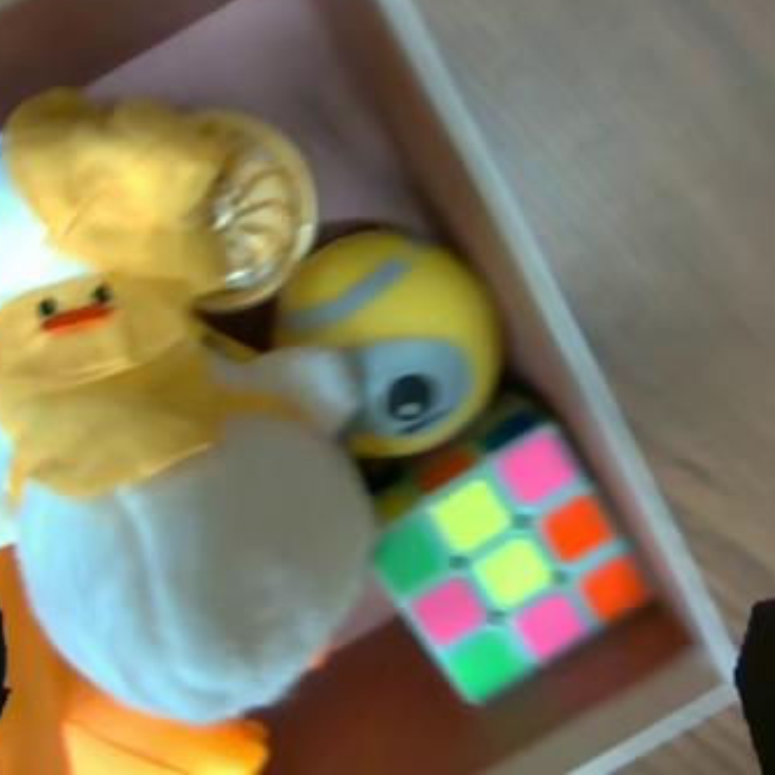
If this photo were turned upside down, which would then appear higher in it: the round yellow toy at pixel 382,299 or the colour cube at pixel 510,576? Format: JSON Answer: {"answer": "the colour cube"}
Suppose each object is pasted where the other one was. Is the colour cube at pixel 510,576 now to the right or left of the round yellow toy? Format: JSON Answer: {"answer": "left"}
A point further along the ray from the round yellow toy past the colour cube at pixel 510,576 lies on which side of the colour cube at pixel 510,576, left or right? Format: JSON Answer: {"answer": "right"}
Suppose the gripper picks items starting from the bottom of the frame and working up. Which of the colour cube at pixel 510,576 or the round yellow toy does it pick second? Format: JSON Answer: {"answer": "the round yellow toy"}
